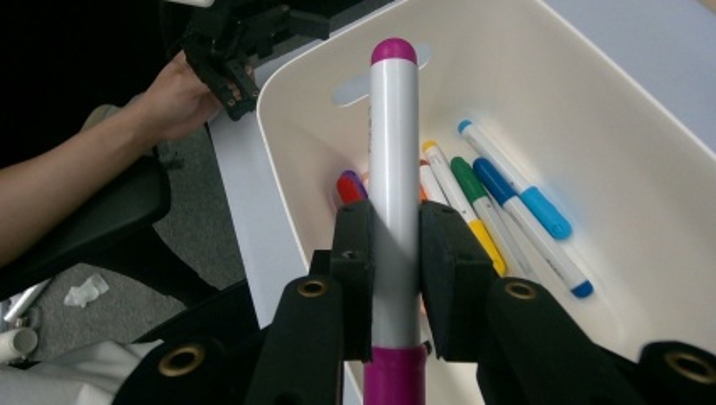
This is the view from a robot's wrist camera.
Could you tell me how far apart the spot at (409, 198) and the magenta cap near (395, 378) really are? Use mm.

Looks like 47 millimetres.

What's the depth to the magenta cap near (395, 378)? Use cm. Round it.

9 centimetres, roughly.

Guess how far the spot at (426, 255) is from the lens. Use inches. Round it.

The spot at (426, 255) sits about 4 inches away.

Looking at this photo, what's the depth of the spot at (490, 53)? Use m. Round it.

Roughly 0.27 metres from the viewpoint.

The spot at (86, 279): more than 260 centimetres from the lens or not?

No.

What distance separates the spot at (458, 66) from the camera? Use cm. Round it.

The camera is 29 centimetres from the spot at (458, 66).

